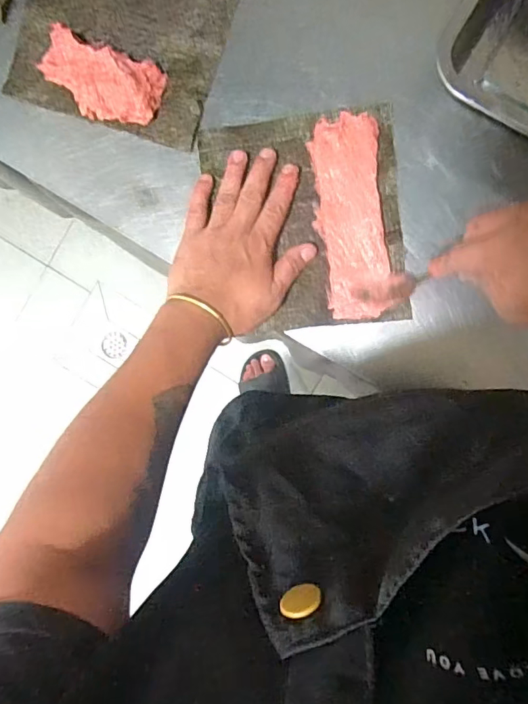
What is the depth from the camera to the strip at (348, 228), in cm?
46.7
